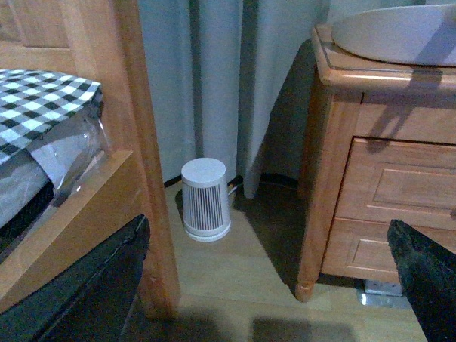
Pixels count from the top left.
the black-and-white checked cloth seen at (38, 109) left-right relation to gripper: left
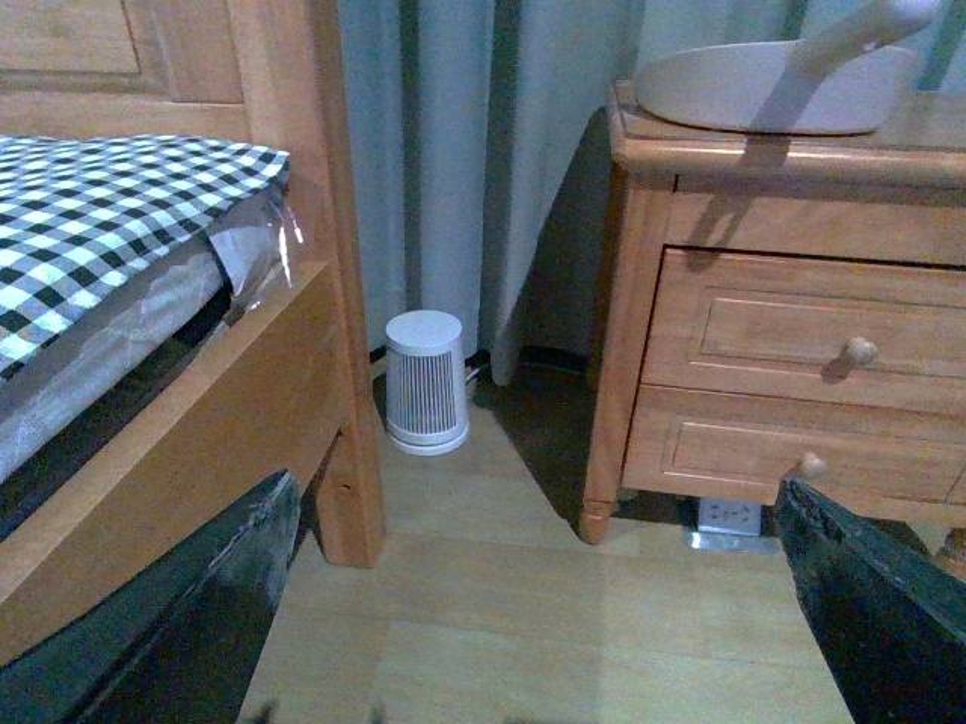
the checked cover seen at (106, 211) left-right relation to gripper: left
